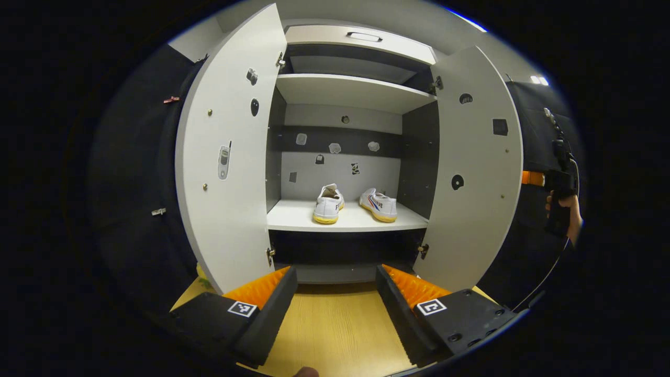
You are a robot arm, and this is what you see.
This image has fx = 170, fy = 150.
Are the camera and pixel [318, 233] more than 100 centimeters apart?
no
